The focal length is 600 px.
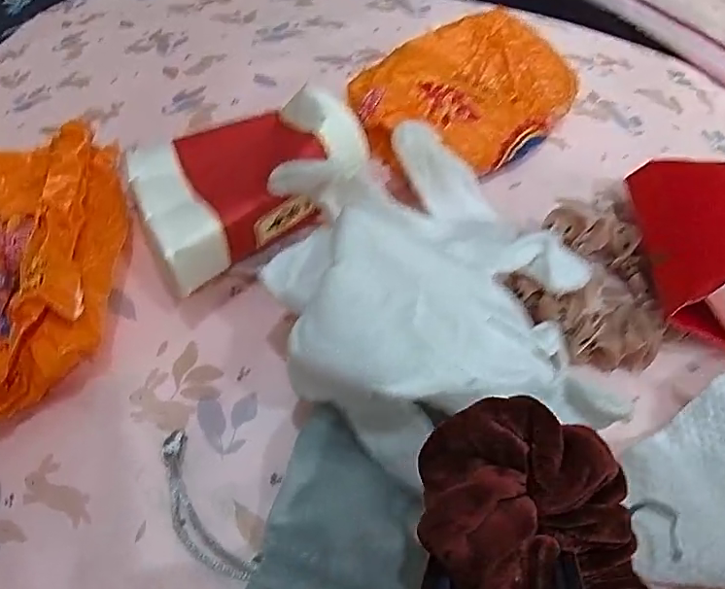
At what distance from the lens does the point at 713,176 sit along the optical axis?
0.22m

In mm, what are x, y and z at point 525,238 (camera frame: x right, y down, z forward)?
(57, -21, 207)

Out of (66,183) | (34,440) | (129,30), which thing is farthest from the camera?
(129,30)

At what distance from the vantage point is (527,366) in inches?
6.82

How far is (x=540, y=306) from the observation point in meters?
0.21

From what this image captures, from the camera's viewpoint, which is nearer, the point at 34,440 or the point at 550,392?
the point at 550,392

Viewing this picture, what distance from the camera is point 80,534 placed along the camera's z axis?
0.17m

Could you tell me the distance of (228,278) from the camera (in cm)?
23.0

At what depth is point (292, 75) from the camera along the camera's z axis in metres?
0.32

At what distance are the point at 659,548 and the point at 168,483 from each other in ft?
0.52

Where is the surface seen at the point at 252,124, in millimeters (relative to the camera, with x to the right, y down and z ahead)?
(-49, -73, 247)

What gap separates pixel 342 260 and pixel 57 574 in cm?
13.3

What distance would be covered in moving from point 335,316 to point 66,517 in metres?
0.11

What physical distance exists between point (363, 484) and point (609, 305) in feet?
0.42

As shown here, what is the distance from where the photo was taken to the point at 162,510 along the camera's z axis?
17.5 cm

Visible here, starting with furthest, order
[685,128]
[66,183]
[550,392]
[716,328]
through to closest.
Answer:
[685,128] > [66,183] > [716,328] > [550,392]

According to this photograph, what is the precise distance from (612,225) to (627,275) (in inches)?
0.90

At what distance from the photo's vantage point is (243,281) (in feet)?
0.75

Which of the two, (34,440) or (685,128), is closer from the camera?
(34,440)

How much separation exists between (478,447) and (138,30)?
1.285 ft

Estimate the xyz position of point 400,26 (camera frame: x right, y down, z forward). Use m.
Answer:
(0.016, -0.176, 0.365)

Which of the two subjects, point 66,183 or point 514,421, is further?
point 66,183

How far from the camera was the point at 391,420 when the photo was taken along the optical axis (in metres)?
0.17
